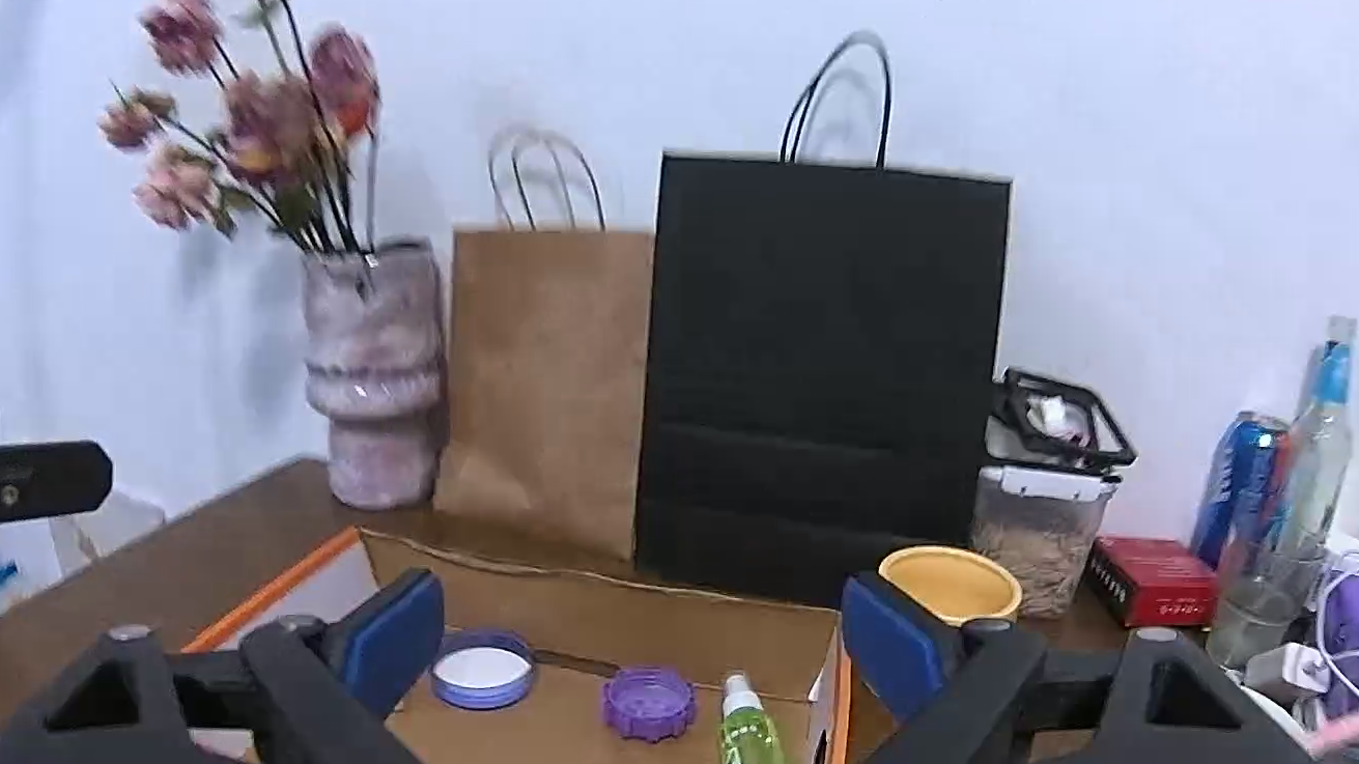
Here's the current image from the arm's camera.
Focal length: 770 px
width of the purple cap at x=646, y=703 more than 2.3 centimetres? (yes/no)
Answer:
yes
Toward the purple cap at x=646, y=703, how far does the cardboard box at x=589, y=623 need to go in each camera direction: left/right, up/down, forward/back? No need to be exact.
Answer:
right by 4 centimetres, down by 3 centimetres, back by 6 centimetres
